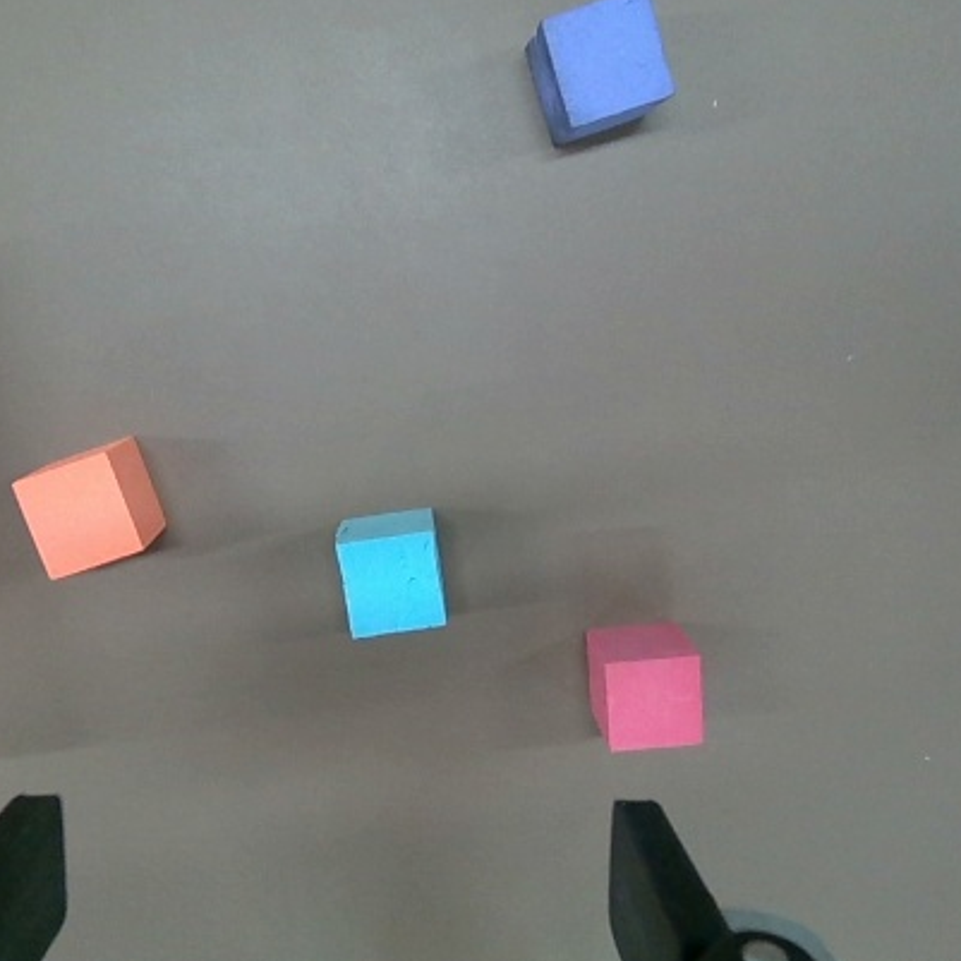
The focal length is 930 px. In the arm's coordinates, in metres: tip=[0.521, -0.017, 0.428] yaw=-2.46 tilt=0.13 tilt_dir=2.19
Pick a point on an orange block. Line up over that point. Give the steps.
Orange block: pixel (92, 509)
Going straight down, the gripper lands at: (389, 421)
Gap right in the picture ≈ -0.172 m
Gap up in the picture ≈ -0.038 m
Picture right, in the arm's axes = (cos(yaw), sin(yaw)) = (cos(-2.46), sin(-2.46)) = (-0.777, -0.630)
Picture up, in the arm's axes = (-sin(yaw), cos(yaw)) = (0.630, -0.777)
Move = gap right · picture right + gap up · picture up = -0.172 · (-0.777, -0.630) + (-0.038) · (0.630, -0.777) = (0.110, 0.138) m
Target = tip + move = (0.521, -0.017) + (0.110, 0.138) = (0.631, 0.121) m
Distance to move = √(0.110² + 0.138²) = 0.176 m
Lined up already (within 0.02 m)? 0.176 ≥ 0.02, so no
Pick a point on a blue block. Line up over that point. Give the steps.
Blue block: pixel (597, 53)
Going straight down, the gripper lands at: (389, 421)
Gap right in the picture ≈ 0.117 m
Gap up in the picture ≈ 0.206 m
Picture right, in the arm's axes = (cos(yaw), sin(yaw)) = (cos(-2.46), sin(-2.46)) = (-0.777, -0.630)
Picture up, in the arm's axes = (-sin(yaw), cos(yaw)) = (0.630, -0.777)
Move = gap right · picture right + gap up · picture up = 0.117 · (-0.777, -0.630) + 0.206 · (0.630, -0.777) = (0.039, -0.234) m
Target = tip + move = (0.521, -0.017) + (0.039, -0.234) = (0.560, -0.251) m
Distance to move = √(0.039² + (-0.234)²) = 0.237 m
Lined up already (within 0.02 m)? 0.237 ≥ 0.02, so no
